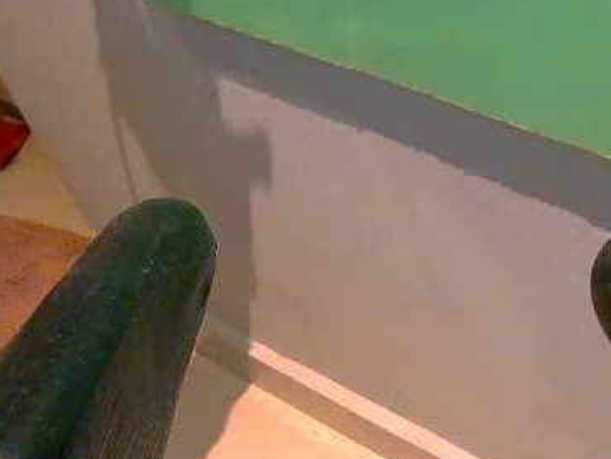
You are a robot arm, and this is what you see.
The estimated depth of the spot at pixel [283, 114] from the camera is 0.461 meters.
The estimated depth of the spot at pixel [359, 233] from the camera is 0.519 meters.
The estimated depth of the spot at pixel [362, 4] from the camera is 0.328 meters.
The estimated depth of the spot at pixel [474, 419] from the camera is 0.657 meters.
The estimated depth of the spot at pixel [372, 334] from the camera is 0.646 meters.
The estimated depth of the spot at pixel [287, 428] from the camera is 0.882 meters.
